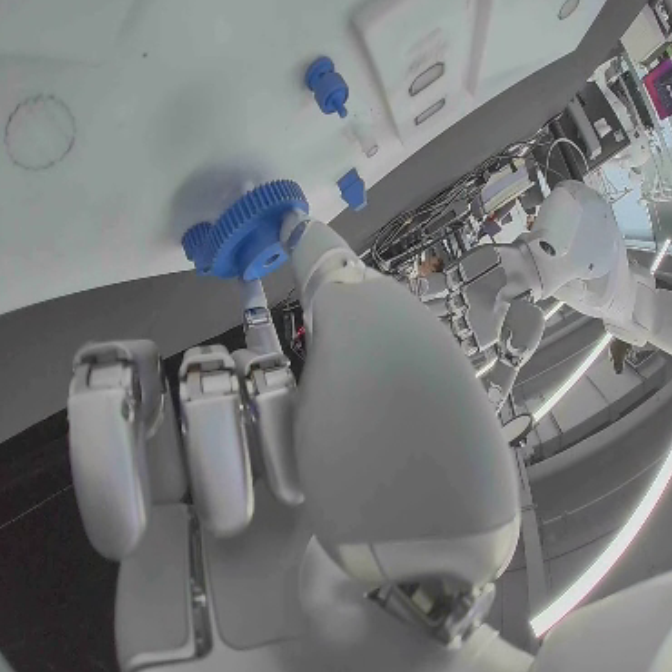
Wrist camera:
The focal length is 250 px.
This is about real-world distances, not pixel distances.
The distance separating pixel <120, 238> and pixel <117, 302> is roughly 6.5 cm.
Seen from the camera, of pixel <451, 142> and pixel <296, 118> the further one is pixel <451, 142>.
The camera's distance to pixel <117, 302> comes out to 12.7 cm.
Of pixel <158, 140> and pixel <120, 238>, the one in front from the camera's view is pixel <158, 140>.
